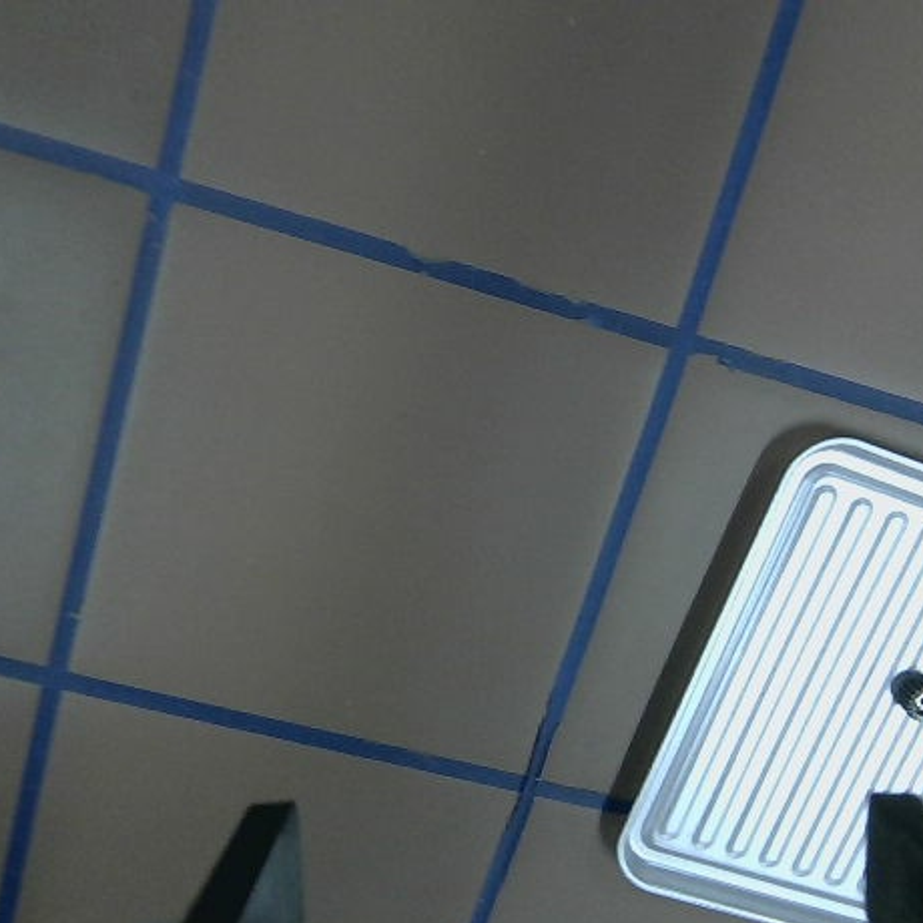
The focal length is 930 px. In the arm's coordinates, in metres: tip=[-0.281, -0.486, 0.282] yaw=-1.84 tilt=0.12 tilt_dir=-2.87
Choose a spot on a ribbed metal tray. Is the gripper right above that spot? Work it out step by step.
Ribbed metal tray: pixel (889, 566)
Where the gripper would land: (496, 486)
Offset right in the picture ≈ 0.194 m
Offset up in the picture ≈ -0.045 m
Picture right, in the arm's axes = (cos(yaw), sin(yaw)) = (cos(-1.84), sin(-1.84)) = (-0.266, -0.964)
Picture up, in the arm's axes = (-sin(yaw), cos(yaw)) = (0.964, -0.266)
Move = offset right × picture right + offset up × picture up = 0.194 × (-0.266, -0.964) + (-0.045) × (0.964, -0.266) = (-0.095, -0.175) m
Target = tip + move = (-0.281, -0.486) + (-0.095, -0.175) = (-0.376, -0.661) m
Distance to move = √((-0.095)² + (-0.175)²) = 0.199 m
Lined up (within 0.02 m)? 0.199 ≥ 0.02, so no
